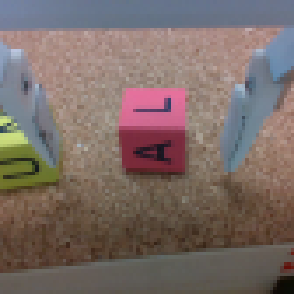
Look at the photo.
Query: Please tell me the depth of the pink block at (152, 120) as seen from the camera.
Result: Somewhere near 7.6 in.
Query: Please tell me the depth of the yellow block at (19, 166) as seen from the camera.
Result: Somewhere near 7.8 in.
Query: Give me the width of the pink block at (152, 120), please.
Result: Somewhere near 1.3 in.
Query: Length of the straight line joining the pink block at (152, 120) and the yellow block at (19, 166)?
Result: I'd say 3.0 in.
